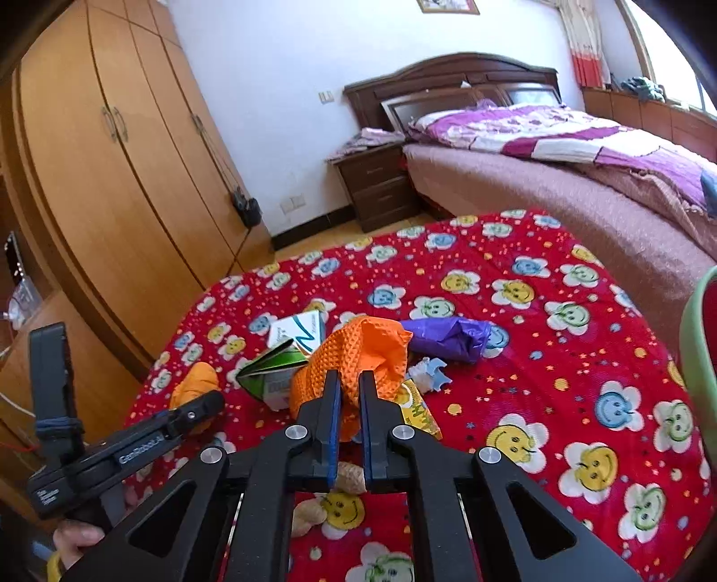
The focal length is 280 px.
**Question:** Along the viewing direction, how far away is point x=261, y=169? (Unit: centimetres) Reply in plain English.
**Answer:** Maybe 170.5 cm.

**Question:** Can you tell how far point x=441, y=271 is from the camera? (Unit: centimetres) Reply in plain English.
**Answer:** Approximately 26.7 cm.

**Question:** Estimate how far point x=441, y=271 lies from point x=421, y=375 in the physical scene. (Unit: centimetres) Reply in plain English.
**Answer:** Roughly 13.5 cm in a straight line.

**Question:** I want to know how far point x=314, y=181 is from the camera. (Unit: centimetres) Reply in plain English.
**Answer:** It's 182.4 cm away.

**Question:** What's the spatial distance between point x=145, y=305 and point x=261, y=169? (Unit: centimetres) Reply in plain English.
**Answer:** About 148.9 cm.

